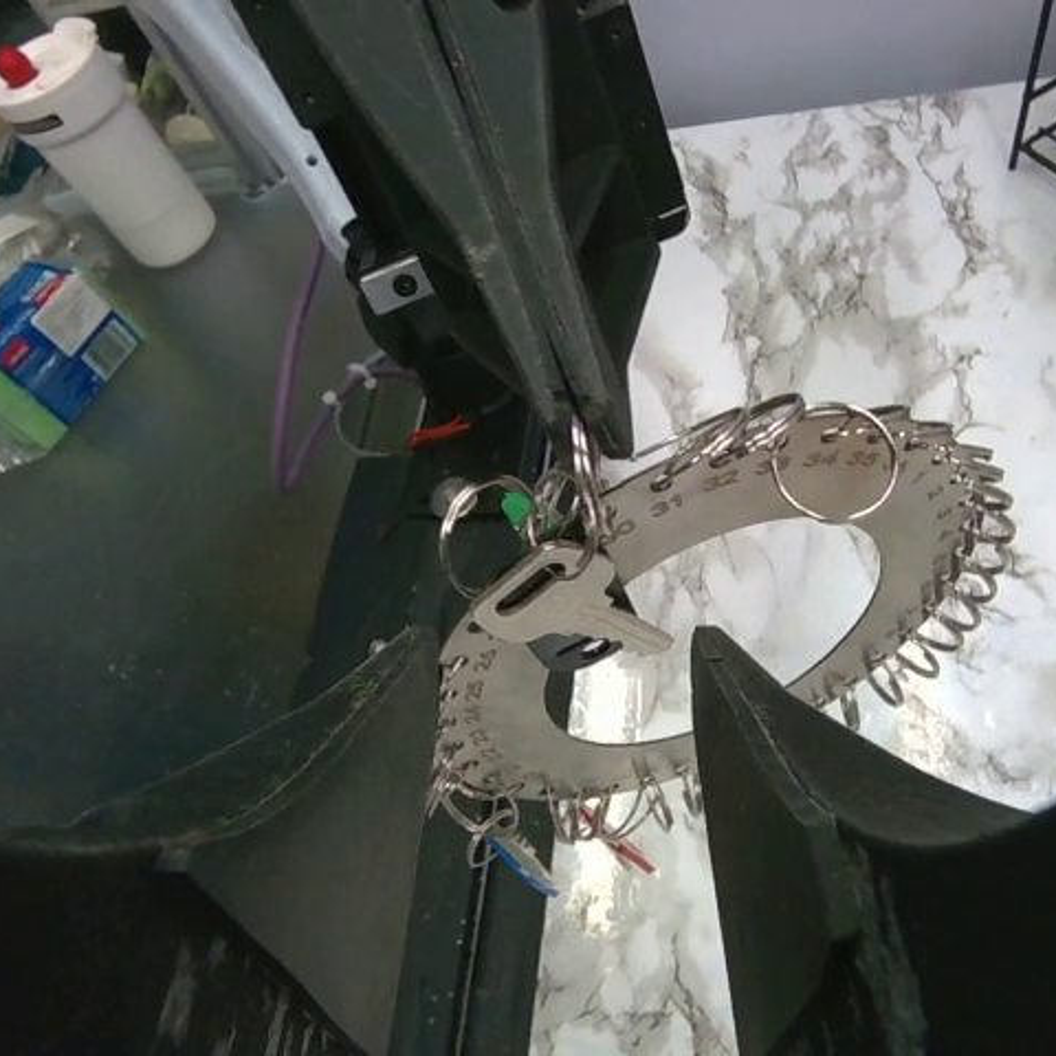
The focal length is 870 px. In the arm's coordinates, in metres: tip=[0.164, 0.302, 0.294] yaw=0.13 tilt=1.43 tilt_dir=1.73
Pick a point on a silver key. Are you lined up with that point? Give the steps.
Silver key: at (559, 599)
Spot straight below the gripper: (638, 778)
Gap right in the image ≈ -0.001 m
Gap up in the image ≈ 0.009 m
Image right, in the arm's axes = (cos(yaw), sin(yaw)) = (cos(0.13), sin(0.13)) = (0.992, 0.130)
Image up, in the arm's axes = (-sin(yaw), cos(yaw)) = (-0.130, 0.992)
Move = gap right × image right + gap up × image up = -0.001 × (0.992, 0.130) + 0.009 × (-0.130, 0.992) = (-0.002, 0.009) m
Target = tip + move = (0.164, 0.302) + (-0.002, 0.009) = (0.162, 0.311) m
Length of the move = √((-0.002)² + 0.009²) = 0.009 m
Lined up (within 0.02 m)? 0.009 < 0.02, so yes
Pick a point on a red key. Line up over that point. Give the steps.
Red key: at (628, 850)
Spot straight below the gripper: (638, 778)
Gap right in the image ≈ -0.035 m
Gap up in the image ≈ 0.024 m, ignoring height (the point only appears below the landing spot because of the viewpoint)
Image right, in the arm's axes = (cos(yaw), sin(yaw)) = (cos(0.13), sin(0.13)) = (0.992, 0.130)
Image up, in the arm's axes = (-sin(yaw), cos(yaw)) = (-0.130, 0.992)
Move = gap right × image right + gap up × image up = -0.035 × (0.992, 0.130) + 0.024 × (-0.130, 0.992) = (-0.038, 0.019) m
Target = tip + move = (0.164, 0.302) + (-0.038, 0.019) = (0.126, 0.321) m
Length of the move = √((-0.038)² + 0.019²) = 0.042 m
Lined up before the move (within 0.02 m)? 0.042 ≥ 0.02, so no
